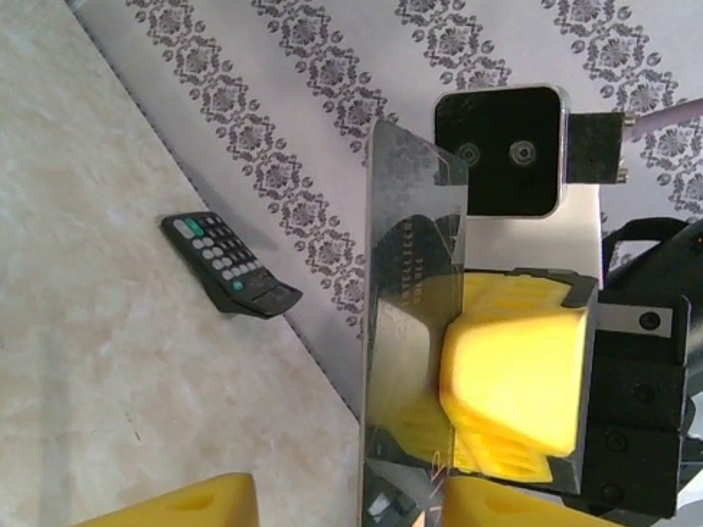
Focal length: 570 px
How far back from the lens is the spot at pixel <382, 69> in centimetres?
Roughly 69.2 cm.

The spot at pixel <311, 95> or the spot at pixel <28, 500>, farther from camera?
The spot at pixel <311, 95>.

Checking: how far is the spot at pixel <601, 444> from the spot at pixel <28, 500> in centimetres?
Roughly 26.9 cm.

